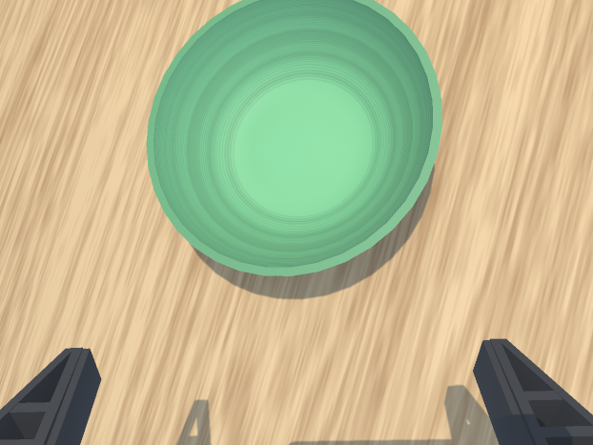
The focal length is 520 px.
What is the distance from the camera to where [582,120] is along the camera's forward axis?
0.618 feet

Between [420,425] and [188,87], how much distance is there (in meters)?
0.156

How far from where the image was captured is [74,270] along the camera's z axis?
0.756ft

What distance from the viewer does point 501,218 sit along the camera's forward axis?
0.189 meters

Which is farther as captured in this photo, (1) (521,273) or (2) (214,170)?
(2) (214,170)

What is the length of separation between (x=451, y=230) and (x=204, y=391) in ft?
0.378

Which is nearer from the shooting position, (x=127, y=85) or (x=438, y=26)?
(x=438, y=26)

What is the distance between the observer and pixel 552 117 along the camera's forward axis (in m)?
0.191

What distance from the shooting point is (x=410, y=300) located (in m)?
0.192

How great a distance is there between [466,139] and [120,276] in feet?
0.507

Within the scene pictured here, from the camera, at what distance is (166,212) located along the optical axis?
0.625 feet

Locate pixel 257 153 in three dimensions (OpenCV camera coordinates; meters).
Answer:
(-0.016, -0.029, 0.214)

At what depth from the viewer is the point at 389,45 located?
189 millimetres

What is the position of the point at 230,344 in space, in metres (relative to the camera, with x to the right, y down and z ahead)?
(-0.027, 0.049, 0.206)

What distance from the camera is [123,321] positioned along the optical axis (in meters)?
0.220

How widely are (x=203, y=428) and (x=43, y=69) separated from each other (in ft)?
0.619

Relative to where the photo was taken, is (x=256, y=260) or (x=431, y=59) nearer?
(x=256, y=260)
